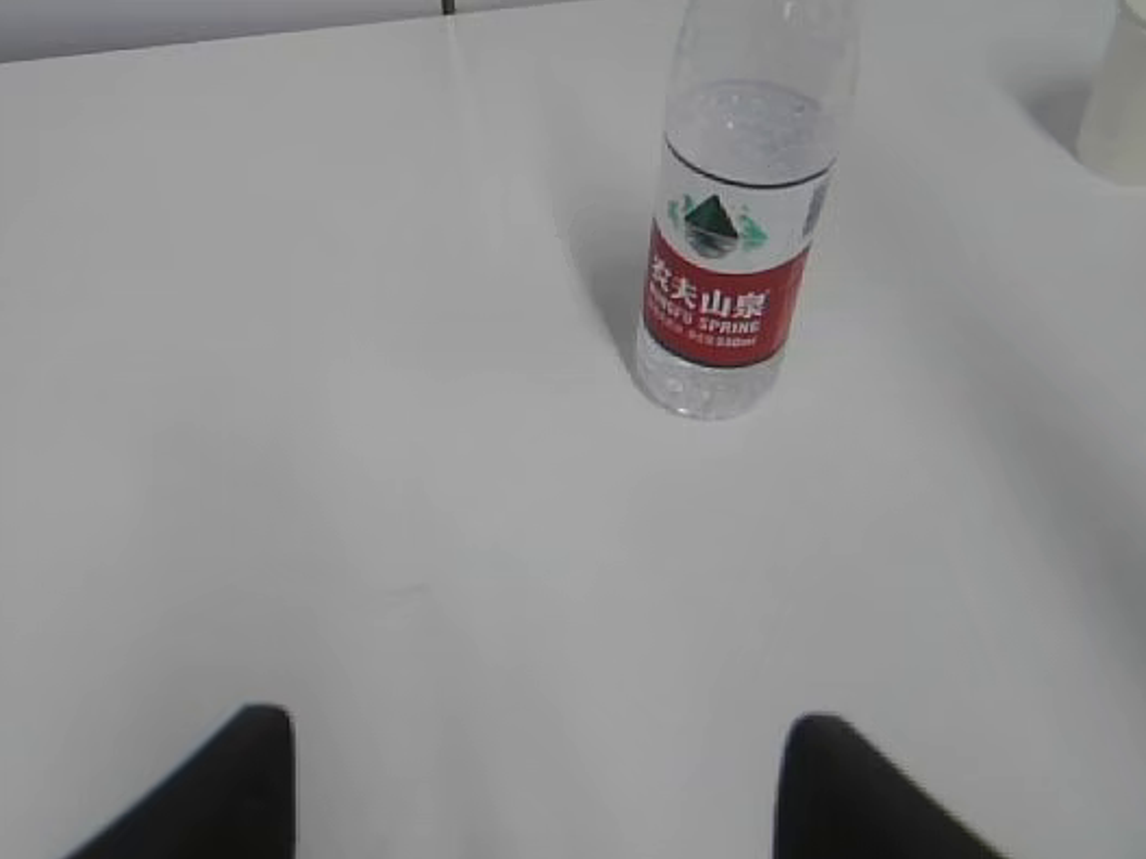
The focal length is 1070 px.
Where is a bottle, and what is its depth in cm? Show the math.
Pixel: (760, 94)
Endpoints: (659, 188), (821, 211)
Apparent size = √((821 − 659)² + (211 − 188)²) = 164 px
True size ≈ 5.6 cm
Depth = focal length × true size ÷ apparent size = 1070 × 5.6 ÷ 164 = 36.5 cm
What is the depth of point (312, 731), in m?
0.362
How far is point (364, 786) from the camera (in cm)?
35.0
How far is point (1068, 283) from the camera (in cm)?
50.4
